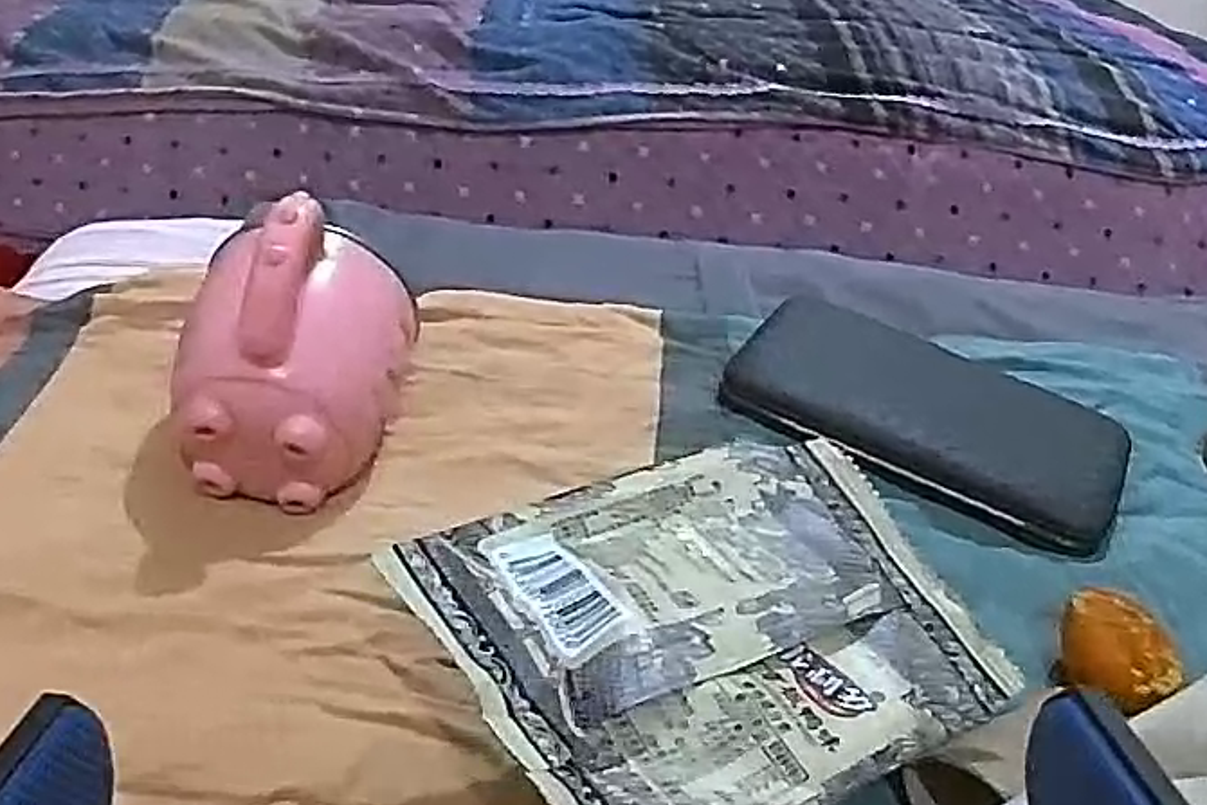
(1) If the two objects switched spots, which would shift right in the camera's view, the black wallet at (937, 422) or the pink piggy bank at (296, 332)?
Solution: the pink piggy bank
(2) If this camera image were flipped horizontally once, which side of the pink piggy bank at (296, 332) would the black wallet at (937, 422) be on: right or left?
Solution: left
